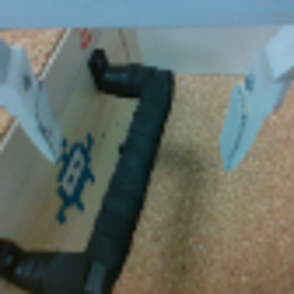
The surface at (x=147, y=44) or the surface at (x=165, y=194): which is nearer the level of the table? The surface at (x=165, y=194).
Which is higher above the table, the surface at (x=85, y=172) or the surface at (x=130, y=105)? The surface at (x=85, y=172).
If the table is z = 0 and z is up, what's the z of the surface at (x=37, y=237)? 12.8 centimeters.
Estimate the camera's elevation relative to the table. 38.4 centimeters.
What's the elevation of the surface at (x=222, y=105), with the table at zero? 0.0 centimeters.
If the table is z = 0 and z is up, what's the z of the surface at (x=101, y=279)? 15.3 centimeters.
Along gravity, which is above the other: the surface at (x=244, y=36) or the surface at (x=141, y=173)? The surface at (x=141, y=173).
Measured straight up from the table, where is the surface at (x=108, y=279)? 14.9 centimeters.
